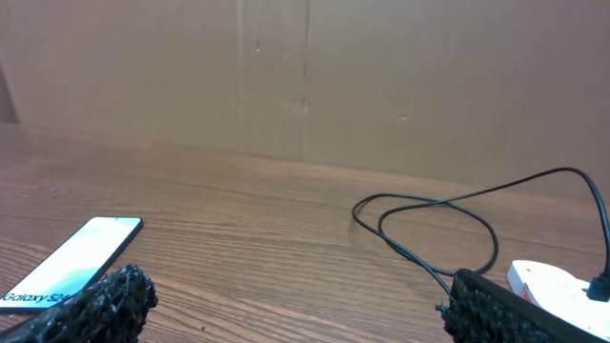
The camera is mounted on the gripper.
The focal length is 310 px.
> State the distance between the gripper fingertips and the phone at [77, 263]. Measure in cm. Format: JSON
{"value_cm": 37.5}
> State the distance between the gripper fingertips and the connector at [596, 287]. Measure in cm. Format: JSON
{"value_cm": 32.1}
